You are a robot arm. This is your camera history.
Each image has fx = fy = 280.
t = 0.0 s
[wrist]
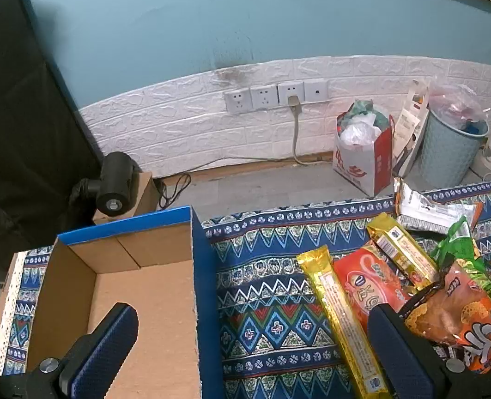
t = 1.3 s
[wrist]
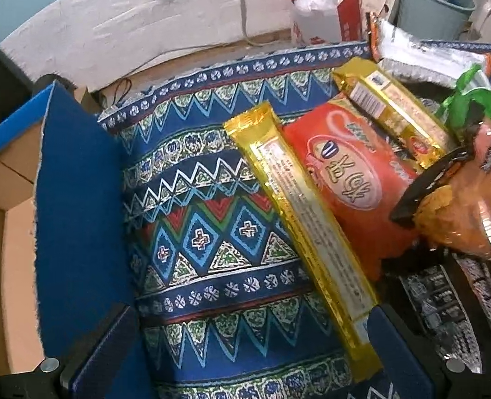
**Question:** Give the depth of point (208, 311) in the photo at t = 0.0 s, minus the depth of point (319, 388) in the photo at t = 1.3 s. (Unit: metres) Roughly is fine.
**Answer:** 0.14 m

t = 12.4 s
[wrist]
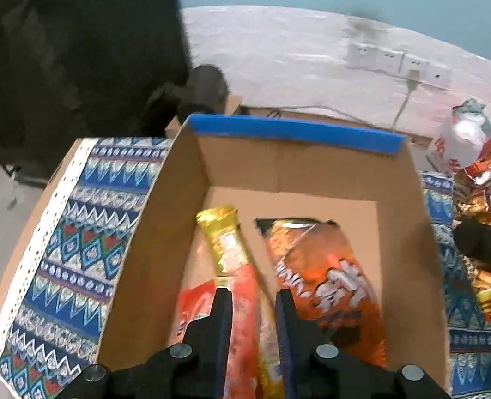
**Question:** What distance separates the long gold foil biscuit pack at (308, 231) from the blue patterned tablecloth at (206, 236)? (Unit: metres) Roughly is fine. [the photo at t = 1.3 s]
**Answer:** 0.08 m

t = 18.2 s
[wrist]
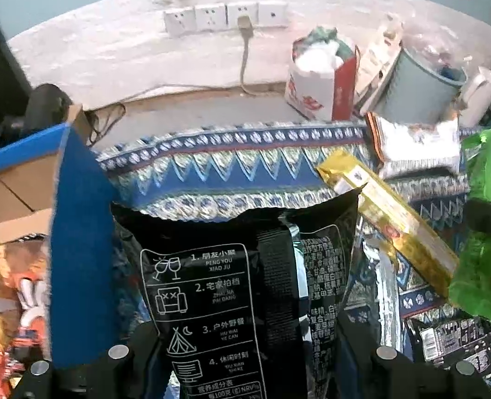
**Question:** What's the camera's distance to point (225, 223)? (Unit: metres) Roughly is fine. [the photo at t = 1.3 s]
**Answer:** 0.21 m

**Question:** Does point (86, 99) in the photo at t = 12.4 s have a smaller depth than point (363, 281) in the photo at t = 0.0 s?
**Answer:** No

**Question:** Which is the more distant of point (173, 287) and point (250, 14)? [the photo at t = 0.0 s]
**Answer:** Point (250, 14)

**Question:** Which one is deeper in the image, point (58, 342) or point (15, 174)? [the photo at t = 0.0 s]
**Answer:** Point (15, 174)

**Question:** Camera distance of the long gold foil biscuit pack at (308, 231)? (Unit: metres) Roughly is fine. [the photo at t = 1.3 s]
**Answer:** 0.18 m

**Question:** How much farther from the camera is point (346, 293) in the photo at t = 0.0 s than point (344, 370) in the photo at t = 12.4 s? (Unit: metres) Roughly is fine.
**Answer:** 0.26 m

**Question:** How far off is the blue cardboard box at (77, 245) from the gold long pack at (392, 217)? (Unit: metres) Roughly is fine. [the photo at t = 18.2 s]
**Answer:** 0.28 m

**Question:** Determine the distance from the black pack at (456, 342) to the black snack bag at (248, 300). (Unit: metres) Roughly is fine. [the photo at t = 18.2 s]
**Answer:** 0.25 m

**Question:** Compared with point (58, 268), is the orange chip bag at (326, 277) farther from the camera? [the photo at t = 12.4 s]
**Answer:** No

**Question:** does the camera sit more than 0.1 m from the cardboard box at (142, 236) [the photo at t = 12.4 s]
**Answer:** Yes

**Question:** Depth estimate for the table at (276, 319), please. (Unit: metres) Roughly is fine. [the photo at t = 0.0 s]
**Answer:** 0.32 m

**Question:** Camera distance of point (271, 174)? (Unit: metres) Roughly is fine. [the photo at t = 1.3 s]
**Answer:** 0.20 m

